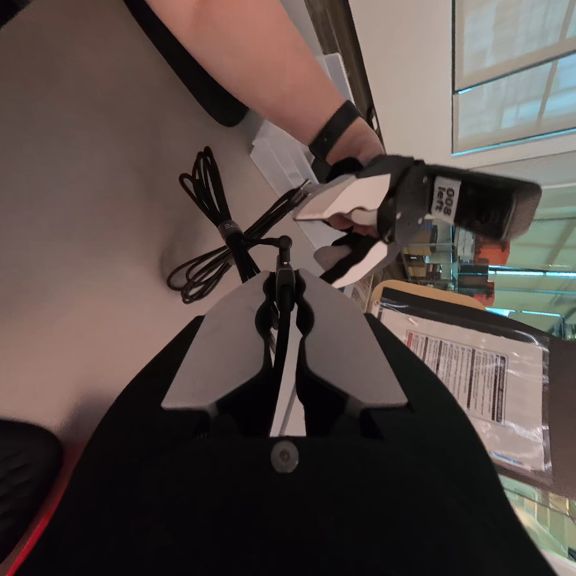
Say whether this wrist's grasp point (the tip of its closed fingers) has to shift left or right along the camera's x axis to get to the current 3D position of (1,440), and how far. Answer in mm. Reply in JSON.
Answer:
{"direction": "left", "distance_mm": 225}

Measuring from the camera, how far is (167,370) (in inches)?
2.88

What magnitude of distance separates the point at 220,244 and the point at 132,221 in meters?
0.117

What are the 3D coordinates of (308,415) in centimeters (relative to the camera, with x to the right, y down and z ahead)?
(4.9, 30.7, 58.3)

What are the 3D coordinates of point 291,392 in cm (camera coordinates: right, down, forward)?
(0.9, 24.0, 55.2)

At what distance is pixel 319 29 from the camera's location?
177.8 centimetres

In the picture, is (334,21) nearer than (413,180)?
No

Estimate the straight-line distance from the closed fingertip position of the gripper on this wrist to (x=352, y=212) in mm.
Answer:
133

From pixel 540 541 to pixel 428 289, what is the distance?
178.81 inches

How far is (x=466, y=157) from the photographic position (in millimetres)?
2857

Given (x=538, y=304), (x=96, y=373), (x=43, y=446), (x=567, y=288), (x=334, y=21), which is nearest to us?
(x=43, y=446)

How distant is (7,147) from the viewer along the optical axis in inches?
7.57

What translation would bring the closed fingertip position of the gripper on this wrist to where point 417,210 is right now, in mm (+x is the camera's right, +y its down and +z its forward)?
(129, -69, 93)

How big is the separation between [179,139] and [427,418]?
1.199 feet

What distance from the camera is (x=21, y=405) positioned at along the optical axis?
21.1 centimetres

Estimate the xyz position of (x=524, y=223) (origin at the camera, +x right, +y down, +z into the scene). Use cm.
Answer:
(17.4, -4.8, 17.8)

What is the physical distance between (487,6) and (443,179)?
2.966 metres

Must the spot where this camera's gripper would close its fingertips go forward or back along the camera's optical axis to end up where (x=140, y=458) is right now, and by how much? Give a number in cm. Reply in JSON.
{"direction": "back", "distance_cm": 9.2}

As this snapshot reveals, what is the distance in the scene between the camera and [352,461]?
0.161ft

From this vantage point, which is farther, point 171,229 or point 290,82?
point 171,229

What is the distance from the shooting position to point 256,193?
41.0cm

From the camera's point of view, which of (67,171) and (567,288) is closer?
(67,171)

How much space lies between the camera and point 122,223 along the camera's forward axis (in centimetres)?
26.0

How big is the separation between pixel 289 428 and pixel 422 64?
314.0 cm

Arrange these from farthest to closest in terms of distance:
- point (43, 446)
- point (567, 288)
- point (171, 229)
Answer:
point (567, 288) → point (171, 229) → point (43, 446)

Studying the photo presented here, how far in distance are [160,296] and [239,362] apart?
0.868 ft

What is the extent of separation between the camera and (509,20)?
188.0cm
